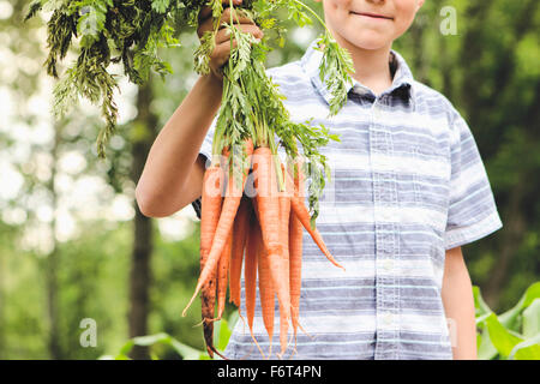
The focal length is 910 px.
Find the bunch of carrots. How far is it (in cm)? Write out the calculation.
Location: (255, 239)
Opposite edges: (252, 141), (262, 354)
Size in pixels = √((262 − 252)² + (354 − 141)²) = 213 px
Real size ≈ 20.7 cm
Depth = focal length × real size / size in pixels = 910 × 20.7 / 213 = 88.4 cm
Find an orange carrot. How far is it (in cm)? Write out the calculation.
Location: (286, 256)
Opposite edges: (281, 354), (283, 167)
Size in pixels = √((283 − 281)² + (354 − 167)²) = 187 px
Real size ≈ 18.0 cm
Depth = focal length × real size / size in pixels = 910 × 18.0 / 187 = 87.6 cm
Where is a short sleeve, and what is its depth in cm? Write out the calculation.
Location: (468, 192)
Opposite edges: (459, 114), (472, 241)
Size in pixels = √((472 − 459)² + (241 − 114)²) = 128 px
Real size ≈ 15.4 cm
Depth = focal length × real size / size in pixels = 910 × 15.4 / 128 = 109.5 cm
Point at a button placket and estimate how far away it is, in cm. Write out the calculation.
Location: (384, 237)
Opposite edges: (377, 100), (389, 357)
Size in pixels = √((389 − 377)² + (357 − 100)²) = 257 px
Real size ≈ 27.8 cm
Depth = focal length × real size / size in pixels = 910 × 27.8 / 257 = 98.4 cm
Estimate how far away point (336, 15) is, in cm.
99.5
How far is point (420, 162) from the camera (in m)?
1.030
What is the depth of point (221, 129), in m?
0.825
